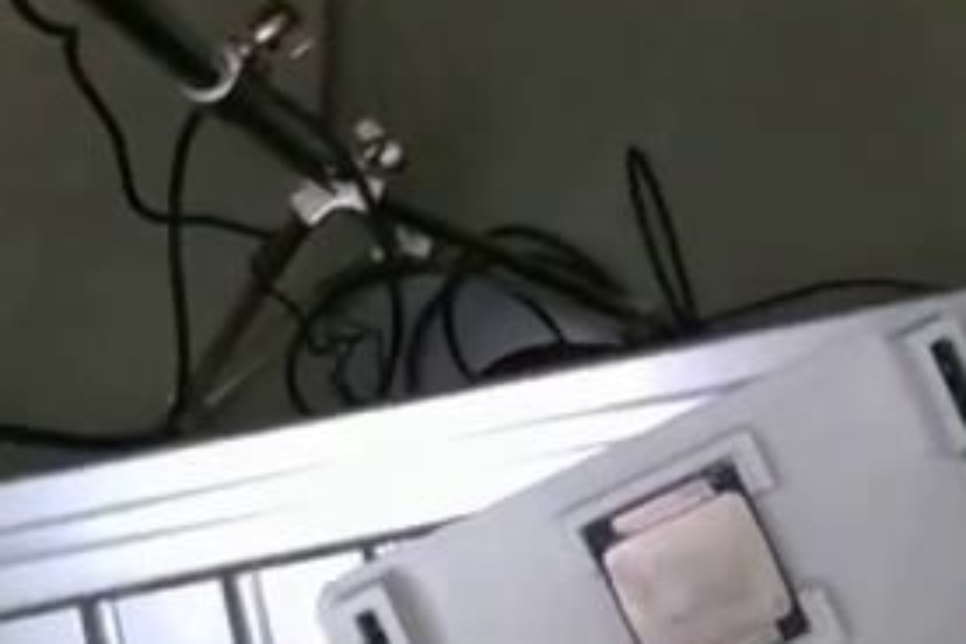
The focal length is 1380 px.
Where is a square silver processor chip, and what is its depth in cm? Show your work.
Location: (698, 586)
Endpoints: (625, 614), (767, 546)
Size in pixels = √((767 - 625)² + (614 - 546)²) = 157 px
Real size ≈ 4.2 cm
Depth = focal length × real size / size in pixels = 1380 × 4.2 / 157 = 36.9 cm
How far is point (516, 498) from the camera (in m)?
0.38
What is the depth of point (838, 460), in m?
0.39
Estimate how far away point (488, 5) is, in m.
1.24
